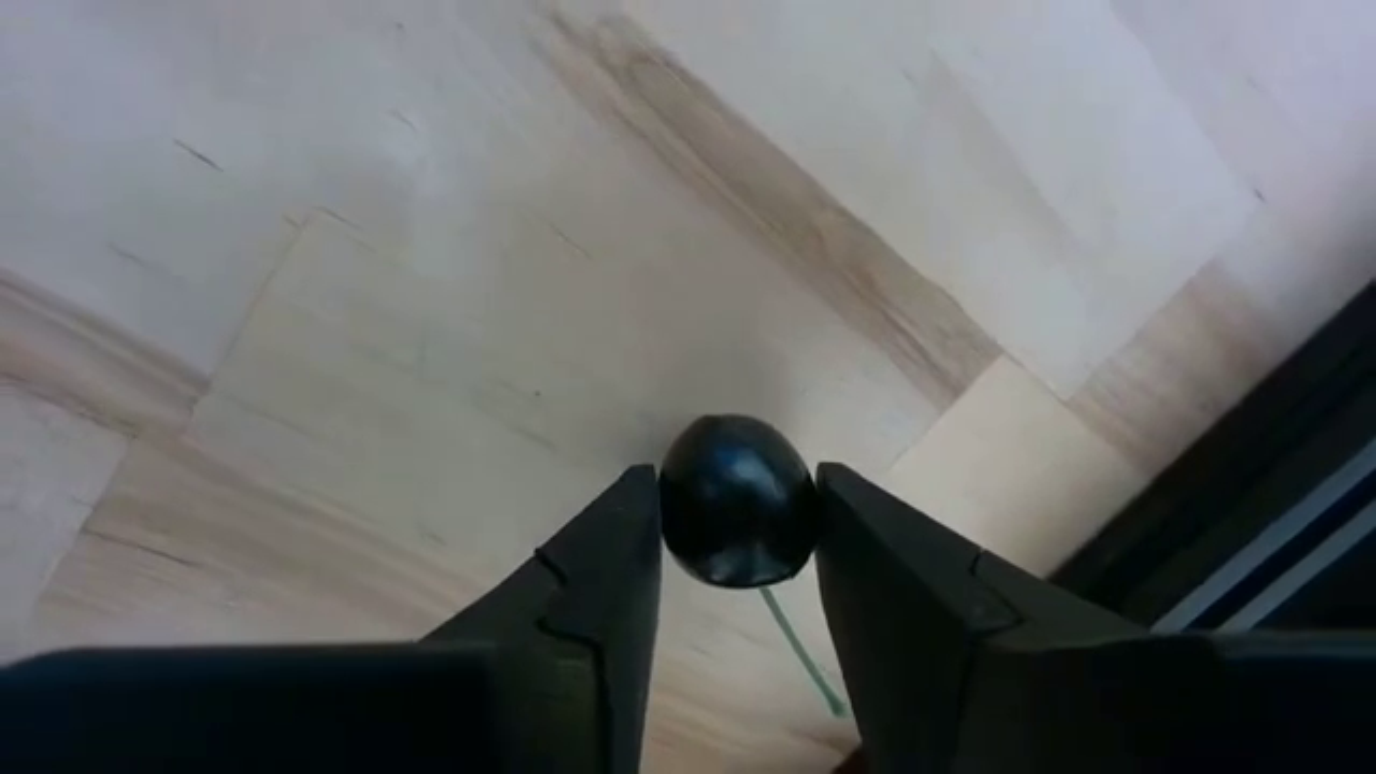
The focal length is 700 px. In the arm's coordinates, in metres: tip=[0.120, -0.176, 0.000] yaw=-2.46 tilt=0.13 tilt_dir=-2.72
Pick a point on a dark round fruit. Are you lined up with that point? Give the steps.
Dark round fruit: at (734, 499)
Where the gripper would land: (753, 504)
Gap right in the picture ≈ -0.004 m
Gap up in the picture ≈ 0.006 m
Picture right, in the arm's axes = (cos(yaw), sin(yaw)) = (cos(-2.46), sin(-2.46)) = (-0.777, -0.630)
Picture up, in the arm's axes = (-sin(yaw), cos(yaw)) = (0.630, -0.777)
Move = gap right * picture right + gap up * picture up = -0.004 * (-0.777, -0.630) + 0.006 * (0.630, -0.777) = (0.007, -0.002) m
Target = tip + move = (0.120, -0.176) + (0.007, -0.002) = (0.127, -0.178) m
Distance to move = sqrt(0.007^2 + (-0.002)^2) = 0.007 m
Lined up (within 0.02 m)? 0.007 < 0.02, so yes
